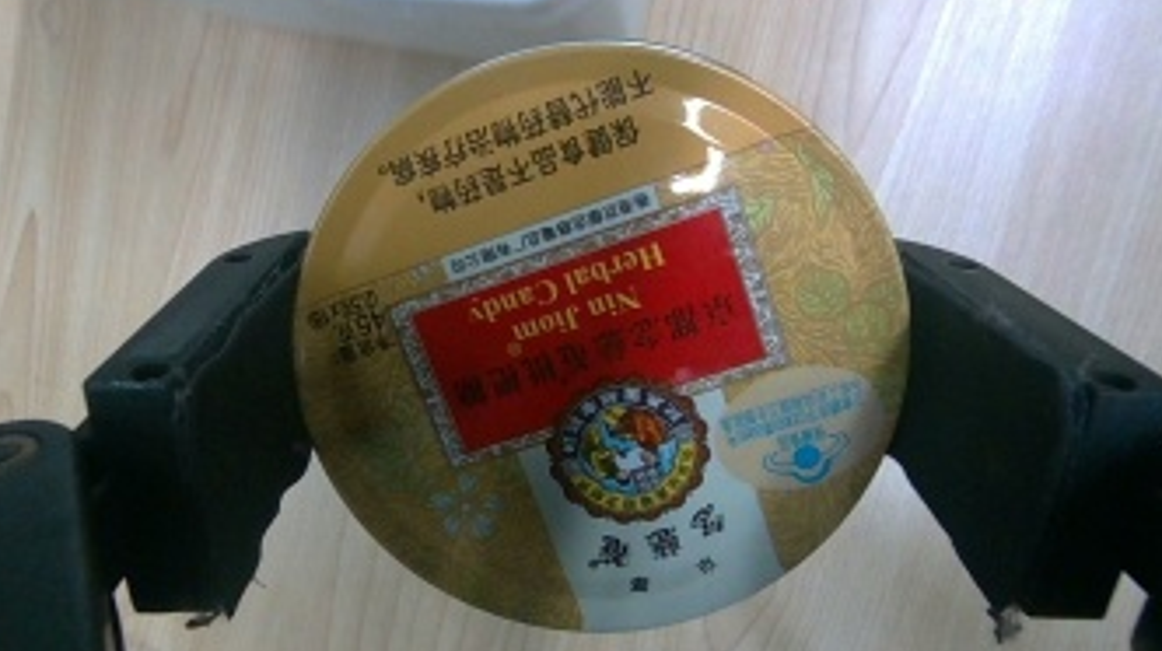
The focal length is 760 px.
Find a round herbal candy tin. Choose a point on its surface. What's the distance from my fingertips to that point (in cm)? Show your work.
Where the fingertips would meet: pixel (585, 273), depth ≈ 11.2 cm
Round herbal candy tin: pixel (603, 309), depth ≈ 7.9 cm
Forward = object depth − fingertip depth = 7.9 − 11.2 = -3.3 cm
Right of the fingertips ≈ -0.1 cm
Down from the fingertips ≈ 0.3 cm
Straight-line distance = √(forward² + right² + down²) = √((-3.3)² + (-0.1)² + 0.3²) = 3.3 cm
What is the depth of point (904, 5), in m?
0.218
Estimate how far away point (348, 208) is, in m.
0.079
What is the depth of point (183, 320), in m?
0.076
